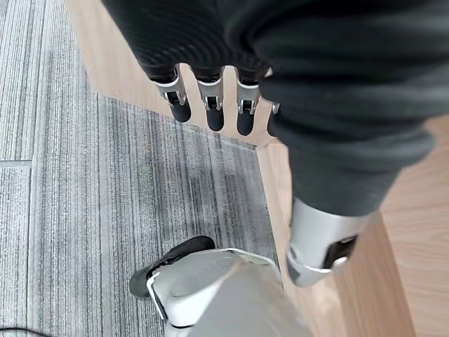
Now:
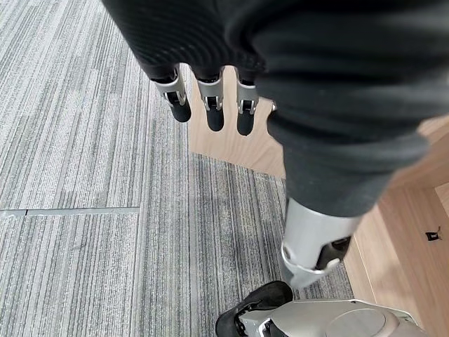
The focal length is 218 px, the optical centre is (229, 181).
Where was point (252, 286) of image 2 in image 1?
[174, 242]
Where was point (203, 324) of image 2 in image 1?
[115, 283]
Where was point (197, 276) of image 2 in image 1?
[109, 235]
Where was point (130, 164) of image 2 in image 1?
[17, 107]
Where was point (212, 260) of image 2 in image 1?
[129, 219]
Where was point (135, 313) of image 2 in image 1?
[33, 277]
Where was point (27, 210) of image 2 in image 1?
out of view
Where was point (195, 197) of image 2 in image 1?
[107, 150]
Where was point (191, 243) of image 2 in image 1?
[102, 201]
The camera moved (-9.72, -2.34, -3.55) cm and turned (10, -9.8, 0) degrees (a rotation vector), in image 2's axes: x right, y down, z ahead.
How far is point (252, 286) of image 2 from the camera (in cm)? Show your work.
Match in image 1: (174, 242)
Lens distortion: small
Corrected for the turn = (174, 242) rotated by (-10, 9.8, 0) degrees = (210, 283)
Disparity in x = 210 - 252 = -42 px
Pixels from centre = 210 - 229 = -19 px
Depth = (focal length × move right - pixels from centre × move ahead) / disparity = (218 × (-9.72) - (-19) × (-3.55)) / (-42) = (-2118.96 - 67.45) / (-42) = -2186.41 / (-42) = 52.1 cm
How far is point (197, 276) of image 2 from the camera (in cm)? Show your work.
Match in image 1: (109, 235)
Lens distortion: small
Corrected for the turn = (109, 235) rotated by (-10, 9.8, 0) degrees = (149, 272)
Disparity in x = 149 - 197 = -48 px
Pixels from centre = 149 - 229 = -80 px
Depth = (focal length × move right - pixels from centre × move ahead) / disparity = (218 × (-9.72) - (-80) × (-3.55)) / (-48) = (-2118.96 - 284) / (-48) = -2402.96 / (-48) = 50.1 cm
